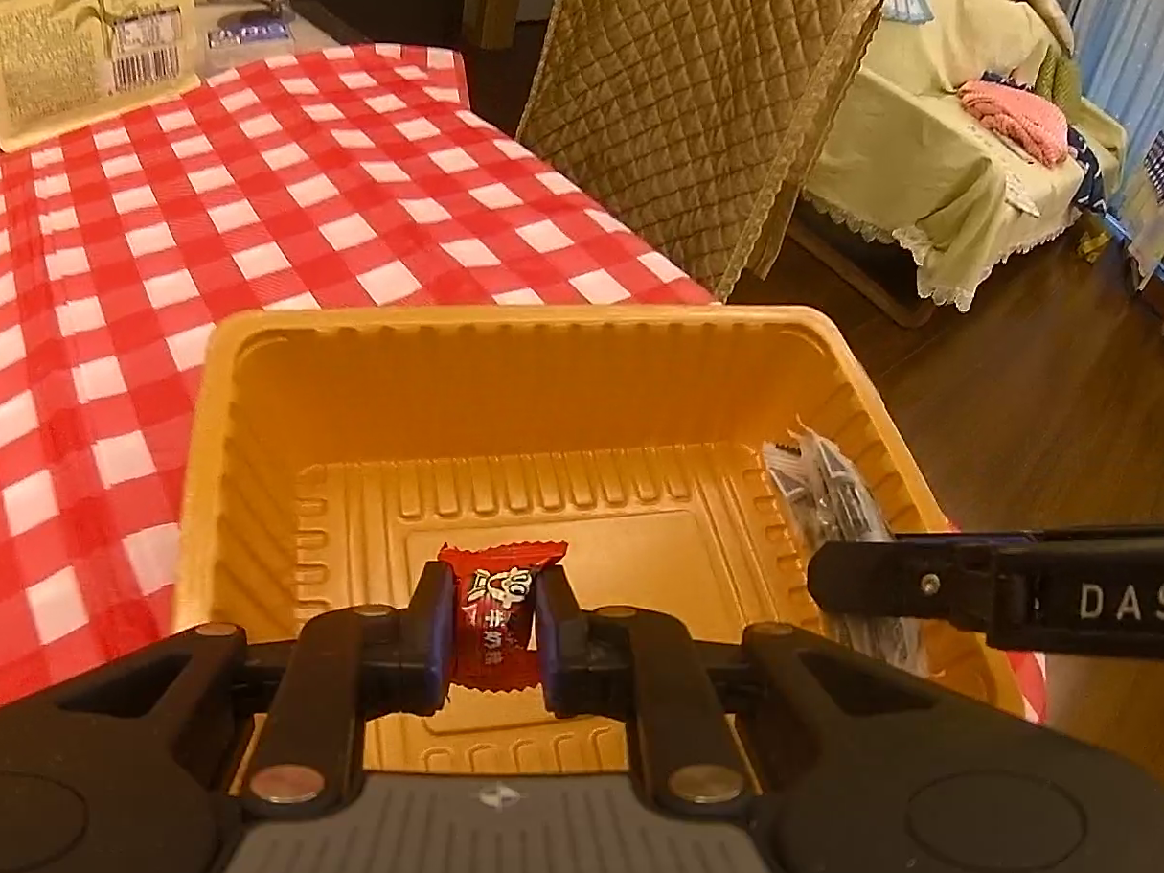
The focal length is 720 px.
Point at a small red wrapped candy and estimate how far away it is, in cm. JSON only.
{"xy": [495, 614], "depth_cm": 13.4}
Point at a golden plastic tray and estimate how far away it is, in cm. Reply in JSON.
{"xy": [517, 336], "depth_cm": 28.7}
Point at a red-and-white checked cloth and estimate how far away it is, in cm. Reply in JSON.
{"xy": [134, 260], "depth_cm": 38.3}
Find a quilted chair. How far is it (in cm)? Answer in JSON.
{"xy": [699, 78], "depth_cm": 77.9}
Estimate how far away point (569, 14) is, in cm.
86.6
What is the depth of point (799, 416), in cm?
31.5
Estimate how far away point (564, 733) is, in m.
0.236
